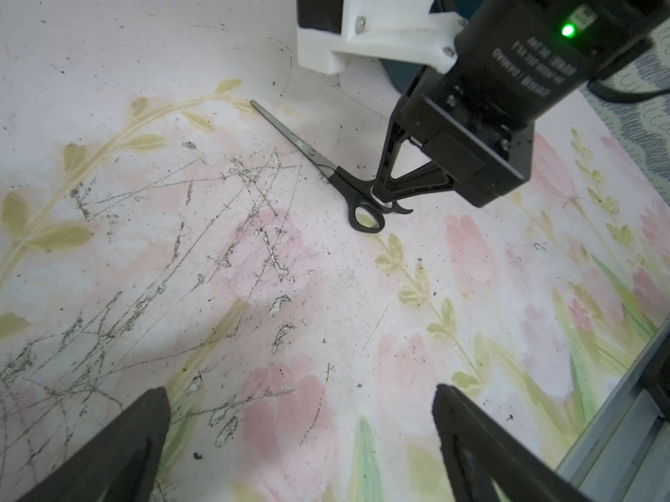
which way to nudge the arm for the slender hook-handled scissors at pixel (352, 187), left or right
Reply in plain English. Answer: To grasp the slender hook-handled scissors at pixel (352, 187), the jaws have to slide right.
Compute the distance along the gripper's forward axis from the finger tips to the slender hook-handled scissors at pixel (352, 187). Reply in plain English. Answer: Counting only the direction the gripper points, the slender hook-handled scissors at pixel (352, 187) is ahead of the jaw tips by 17.2 cm.
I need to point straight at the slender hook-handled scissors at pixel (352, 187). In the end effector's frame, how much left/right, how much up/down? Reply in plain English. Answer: The alignment correction needed for the slender hook-handled scissors at pixel (352, 187) in the gripper's frame is 4.4 cm to the right and 2.1 cm up.
